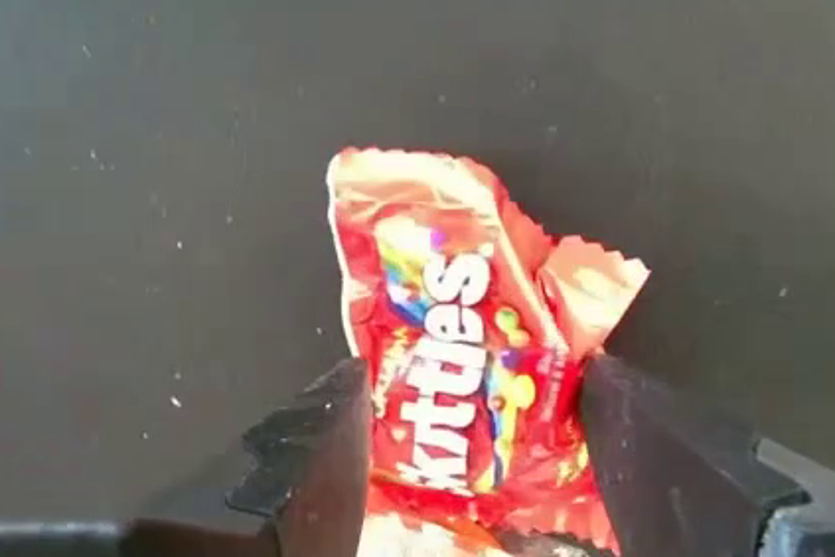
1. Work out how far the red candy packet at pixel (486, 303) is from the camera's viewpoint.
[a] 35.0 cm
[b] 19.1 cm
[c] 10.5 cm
c
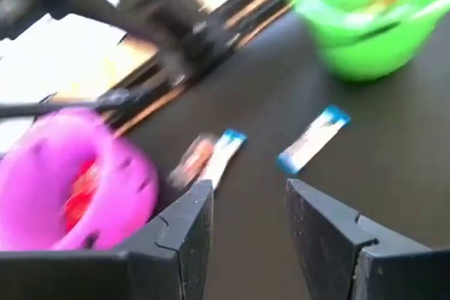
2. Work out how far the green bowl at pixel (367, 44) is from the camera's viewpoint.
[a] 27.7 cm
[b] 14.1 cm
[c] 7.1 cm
a
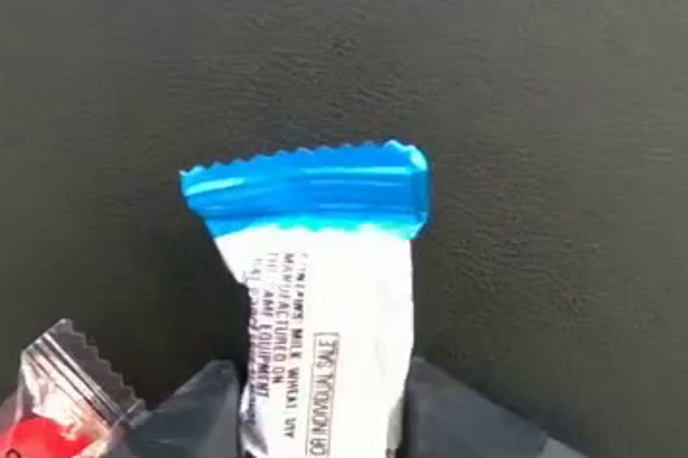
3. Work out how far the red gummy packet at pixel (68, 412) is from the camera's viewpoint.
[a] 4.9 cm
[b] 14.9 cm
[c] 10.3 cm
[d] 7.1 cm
c
